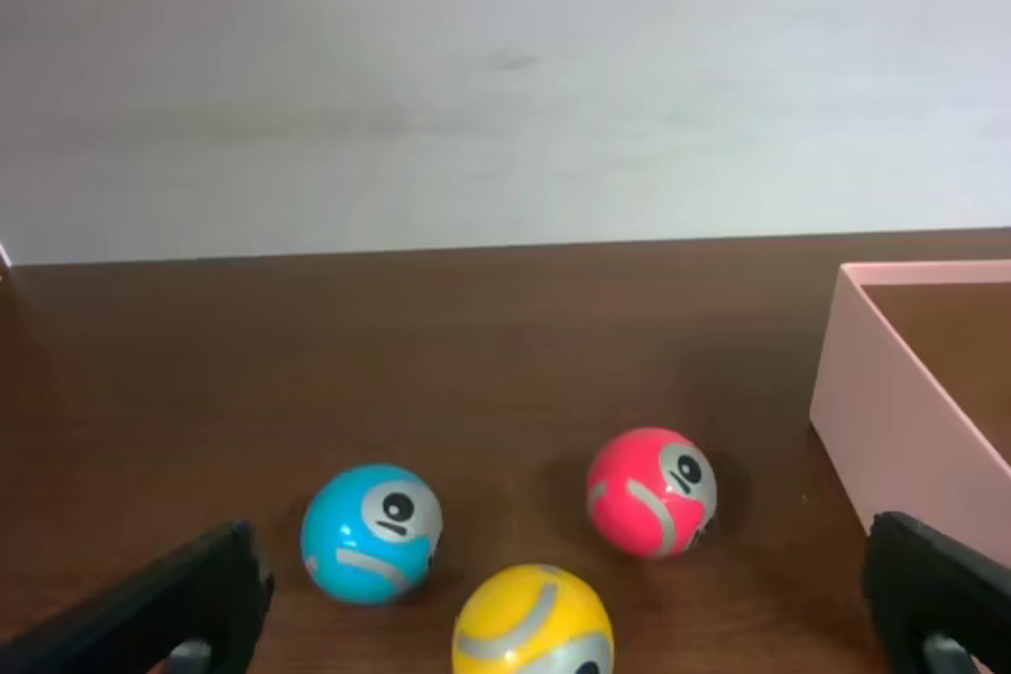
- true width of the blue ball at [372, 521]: 2.2 inches
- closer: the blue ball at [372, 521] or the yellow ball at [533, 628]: the yellow ball
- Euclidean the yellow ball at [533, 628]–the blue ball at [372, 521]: 3.2 inches
